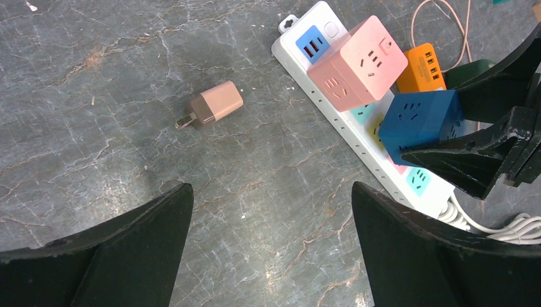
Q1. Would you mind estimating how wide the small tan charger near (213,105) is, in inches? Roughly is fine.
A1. 1 in, roughly.

